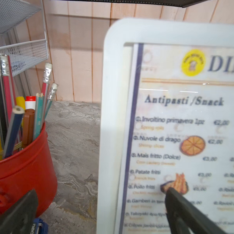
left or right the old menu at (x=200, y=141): right
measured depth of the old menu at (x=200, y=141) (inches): 3
